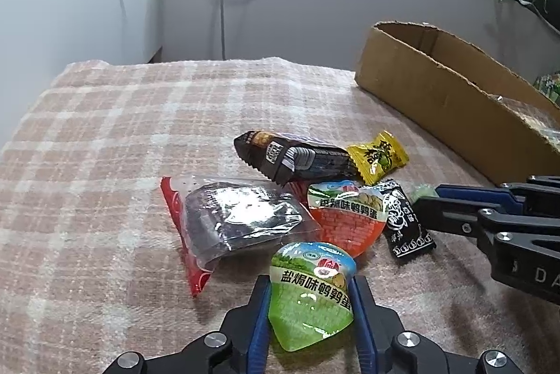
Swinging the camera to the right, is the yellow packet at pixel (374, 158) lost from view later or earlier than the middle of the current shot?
Later
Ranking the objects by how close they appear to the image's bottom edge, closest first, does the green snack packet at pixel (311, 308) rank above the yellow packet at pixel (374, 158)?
Yes
